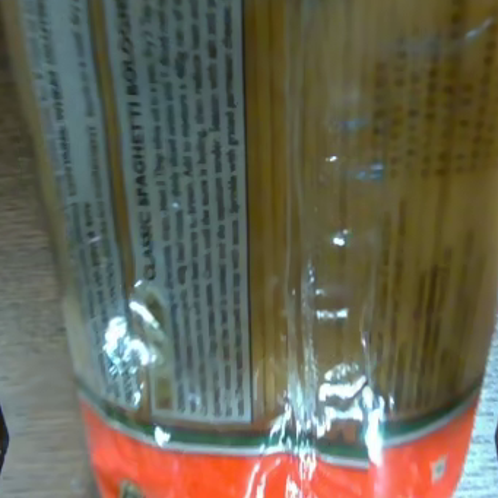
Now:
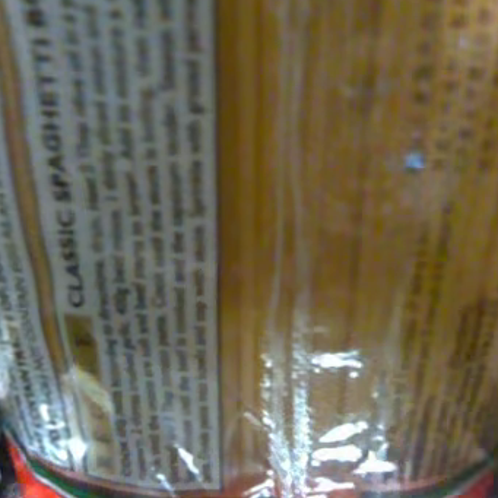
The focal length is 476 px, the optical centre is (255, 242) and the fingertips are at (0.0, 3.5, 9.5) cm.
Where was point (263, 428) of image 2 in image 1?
[282, 370]
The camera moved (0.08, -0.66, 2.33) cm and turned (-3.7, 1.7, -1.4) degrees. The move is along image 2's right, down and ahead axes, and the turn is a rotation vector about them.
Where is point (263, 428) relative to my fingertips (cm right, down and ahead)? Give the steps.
Same point in image 1: (282, 370)
Lens distortion: small
With the camera's turn undone = (282, 370) rotated by (3.7, -1.7, 1.4) degrees = (265, 338)
Disparity in y = 338 − 428 = -90 px
Pixels from centre = 338 − 242 = 96 px
Depth = (focal length × move down − pixels from centre × move ahead) / disparity = (476 × (-0.66) − 96 × 2.33) / (-90) = (-314.16 − 223.68) / (-90) = -537.84 / (-90) = 6.0 cm
Right of the camera = (x − centre x) × depth / focal length = (263 − 255) × 6.0 / 476 = 0.1 cm
Down from the camera = (y − centre y) × depth / focal length = (428 − 242) × 6.0 / 476 = 2.3 cm
Offset = (right, down, depth) − fingertips = (0.1, 2.3, 6.0) − (0.0, 3.5, 9.5) = (0.1, -1.2, -3.5) cm
Would closing now pinch that exact spot? no
